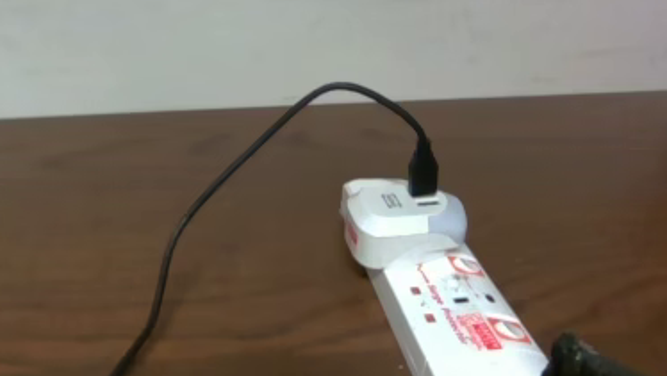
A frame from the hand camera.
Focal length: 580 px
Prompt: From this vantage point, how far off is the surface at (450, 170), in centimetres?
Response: 52cm

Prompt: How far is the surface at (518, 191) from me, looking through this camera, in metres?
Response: 0.49m

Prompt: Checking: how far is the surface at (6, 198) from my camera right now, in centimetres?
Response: 43cm

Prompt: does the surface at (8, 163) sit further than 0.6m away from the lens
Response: no

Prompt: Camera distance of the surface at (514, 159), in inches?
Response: 21in

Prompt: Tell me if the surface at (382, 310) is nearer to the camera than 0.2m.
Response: no

